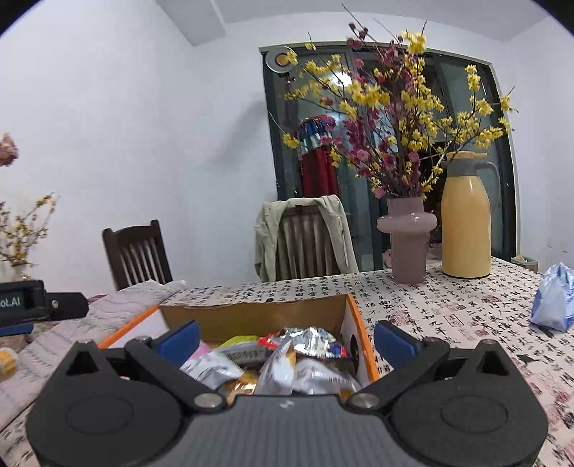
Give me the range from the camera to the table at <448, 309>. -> Approximately 0.417 m.
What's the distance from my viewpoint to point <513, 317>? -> Approximately 0.326 m.
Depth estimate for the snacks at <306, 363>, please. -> Approximately 0.230 m.
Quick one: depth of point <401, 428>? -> Approximately 0.044 m.
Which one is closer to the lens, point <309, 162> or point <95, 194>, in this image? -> Point <95, 194>.
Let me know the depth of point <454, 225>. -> Approximately 0.550 m.
